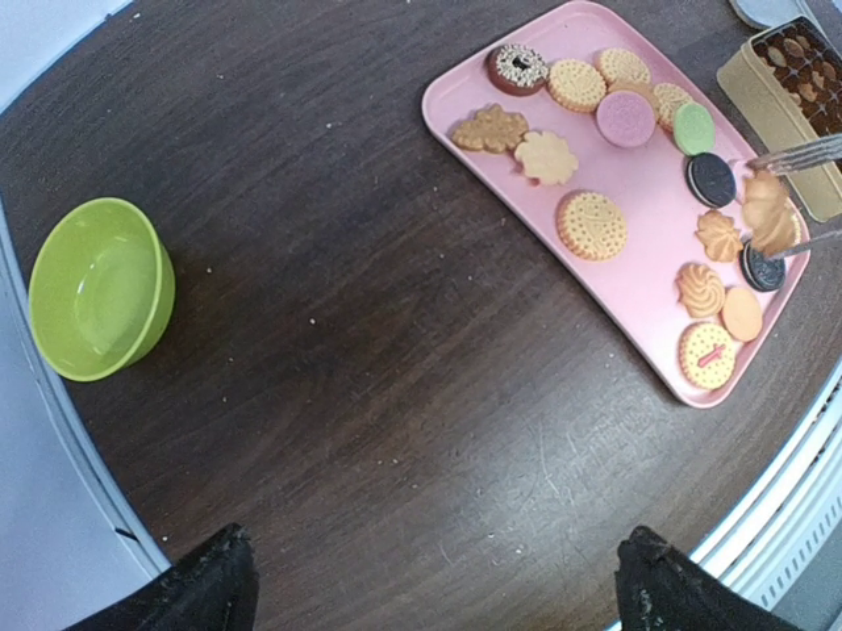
**How much should the hand move in the plane at right angles to the fingers to point right at the green bowl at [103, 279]?**
left by 232 mm, up by 15 mm

**Is the pink tray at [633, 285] leftwards compared to the claw?**
no

